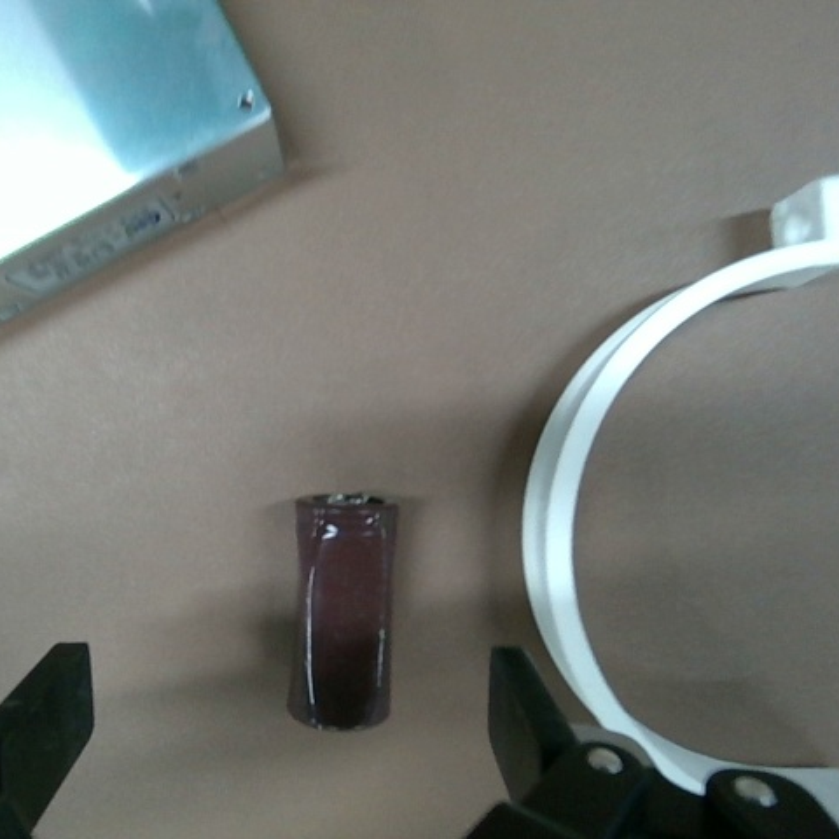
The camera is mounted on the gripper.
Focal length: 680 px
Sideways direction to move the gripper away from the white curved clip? left
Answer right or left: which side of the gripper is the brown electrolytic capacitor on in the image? right
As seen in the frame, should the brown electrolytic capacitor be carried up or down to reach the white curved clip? up
